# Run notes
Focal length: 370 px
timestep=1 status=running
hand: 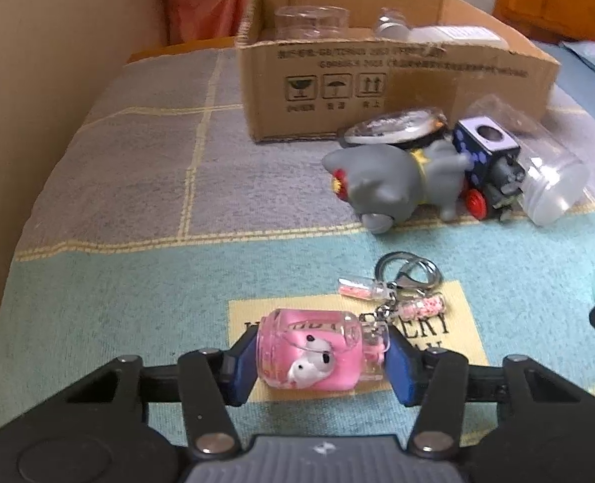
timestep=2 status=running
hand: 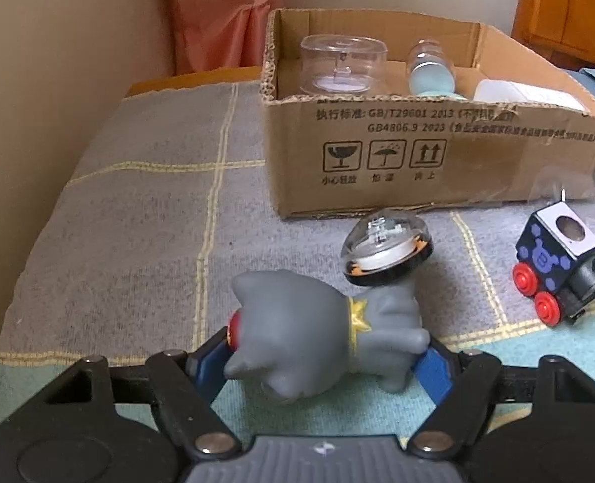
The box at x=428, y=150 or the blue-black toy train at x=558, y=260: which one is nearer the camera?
blue-black toy train
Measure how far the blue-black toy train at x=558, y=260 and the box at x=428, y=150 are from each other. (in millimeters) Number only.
89
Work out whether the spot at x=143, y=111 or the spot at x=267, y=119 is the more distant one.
spot at x=143, y=111
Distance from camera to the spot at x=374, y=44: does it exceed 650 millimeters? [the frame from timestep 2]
Nope
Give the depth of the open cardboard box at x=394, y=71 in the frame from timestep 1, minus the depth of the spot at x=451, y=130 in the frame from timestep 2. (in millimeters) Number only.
47
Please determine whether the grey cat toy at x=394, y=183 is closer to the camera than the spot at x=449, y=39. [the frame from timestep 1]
Yep
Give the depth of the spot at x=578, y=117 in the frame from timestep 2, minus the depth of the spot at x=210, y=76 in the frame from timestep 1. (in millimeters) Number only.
-171
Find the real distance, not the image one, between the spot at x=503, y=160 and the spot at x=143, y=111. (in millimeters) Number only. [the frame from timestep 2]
311
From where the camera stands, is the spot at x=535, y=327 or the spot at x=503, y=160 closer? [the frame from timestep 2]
spot at x=535, y=327
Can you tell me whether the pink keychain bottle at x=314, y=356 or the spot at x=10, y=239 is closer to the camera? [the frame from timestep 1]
pink keychain bottle at x=314, y=356
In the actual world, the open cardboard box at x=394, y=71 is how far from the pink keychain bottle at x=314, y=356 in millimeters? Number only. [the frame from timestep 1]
193
